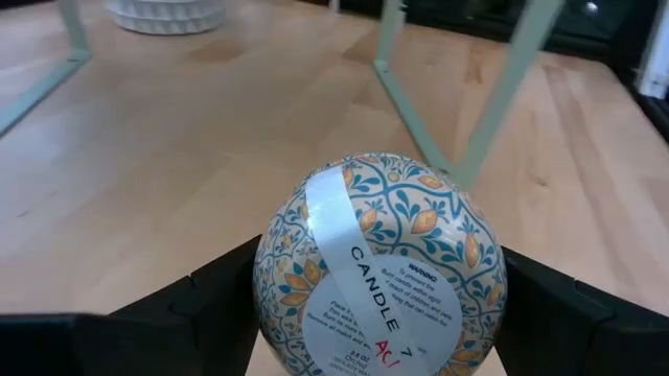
Q: What depth does the camera see the round patterned candle tin at column 381, row 260 at in centimetres? Round it.
A: 7 cm
